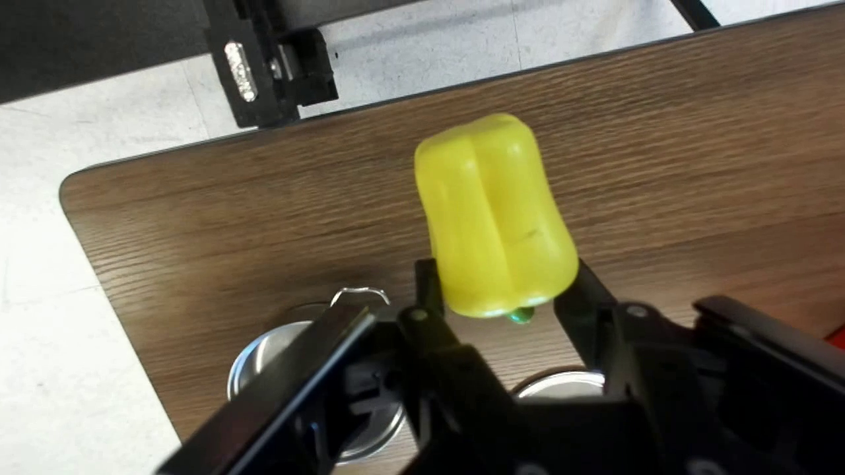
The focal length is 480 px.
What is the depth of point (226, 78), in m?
0.207
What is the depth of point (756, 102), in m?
0.245
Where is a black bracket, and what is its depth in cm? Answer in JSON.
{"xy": [261, 99], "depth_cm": 21.6}
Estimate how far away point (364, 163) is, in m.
0.255
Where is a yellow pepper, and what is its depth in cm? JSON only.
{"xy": [491, 205], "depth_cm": 14.8}
